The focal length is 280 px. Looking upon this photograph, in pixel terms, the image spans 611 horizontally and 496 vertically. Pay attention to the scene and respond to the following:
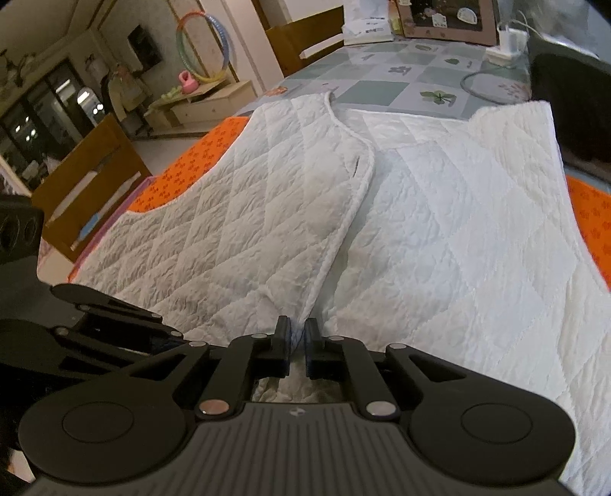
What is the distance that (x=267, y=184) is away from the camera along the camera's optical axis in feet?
0.855

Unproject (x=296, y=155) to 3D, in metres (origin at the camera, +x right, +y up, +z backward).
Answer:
(0.000, 0.100, -0.274)

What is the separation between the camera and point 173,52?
2.583 meters

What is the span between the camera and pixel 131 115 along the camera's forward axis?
367.3cm

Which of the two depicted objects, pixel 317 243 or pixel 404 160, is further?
pixel 404 160

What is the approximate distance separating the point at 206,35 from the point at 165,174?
113.21 inches

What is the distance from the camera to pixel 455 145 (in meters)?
0.220

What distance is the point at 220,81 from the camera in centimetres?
252.4

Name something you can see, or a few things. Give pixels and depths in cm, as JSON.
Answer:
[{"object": "tiled tablecloth", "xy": [401, 76], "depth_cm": 39.4}]

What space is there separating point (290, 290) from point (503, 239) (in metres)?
0.142

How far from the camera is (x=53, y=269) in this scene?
152.3 centimetres

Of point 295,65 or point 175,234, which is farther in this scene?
point 295,65

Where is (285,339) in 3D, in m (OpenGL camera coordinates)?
(-0.005, -0.034, -0.111)

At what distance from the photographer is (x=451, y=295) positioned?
0.140 meters

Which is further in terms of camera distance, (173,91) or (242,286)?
(173,91)

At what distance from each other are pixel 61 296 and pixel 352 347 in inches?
6.96

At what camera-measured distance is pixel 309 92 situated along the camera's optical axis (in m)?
0.446

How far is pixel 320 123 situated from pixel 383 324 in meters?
0.235
